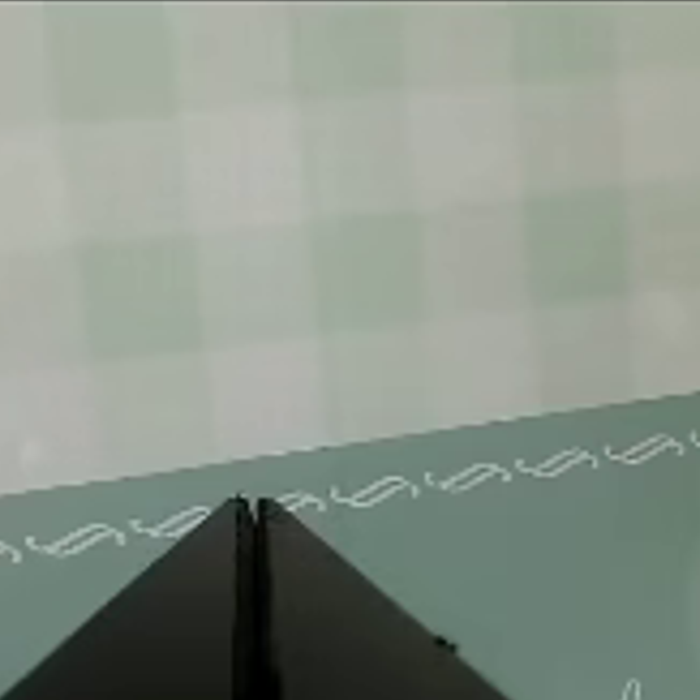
Find out if the spot at pixel x=624, y=225 is farther than 80 centimetres from the camera -> no
Could you estimate how far the spot at pixel x=36, y=414 is from the camera (cm)? Leave out the unit. -> 32.8
Tell me the distance from the viewpoint to the spot at pixel x=337, y=302. [cm] Leave out the unit. -> 35.2
